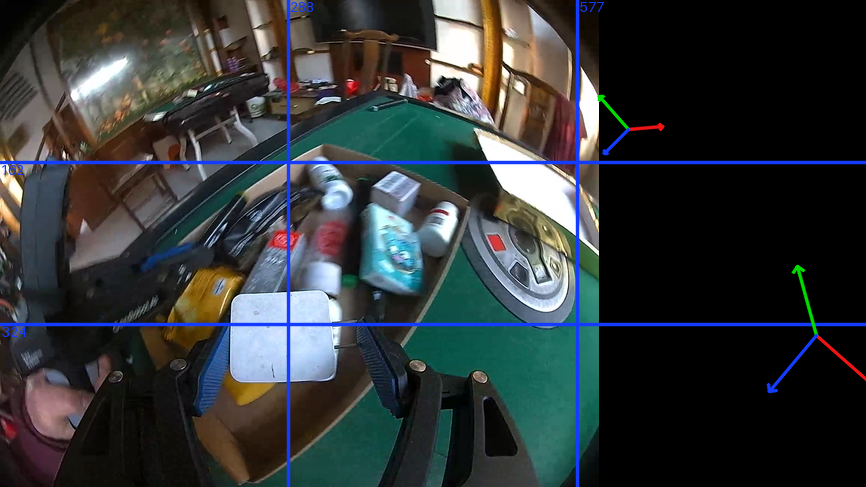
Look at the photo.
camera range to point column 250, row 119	251 cm
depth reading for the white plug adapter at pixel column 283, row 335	10 cm
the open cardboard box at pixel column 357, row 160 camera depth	26 cm
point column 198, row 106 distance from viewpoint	116 cm
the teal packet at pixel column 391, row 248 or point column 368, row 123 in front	The teal packet at pixel column 391, row 248
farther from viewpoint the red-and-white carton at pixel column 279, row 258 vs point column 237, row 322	The red-and-white carton at pixel column 279, row 258
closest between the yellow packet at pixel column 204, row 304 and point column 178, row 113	The yellow packet at pixel column 204, row 304
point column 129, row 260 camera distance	16 cm
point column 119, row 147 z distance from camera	168 cm
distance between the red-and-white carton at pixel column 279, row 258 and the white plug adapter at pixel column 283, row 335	8 cm
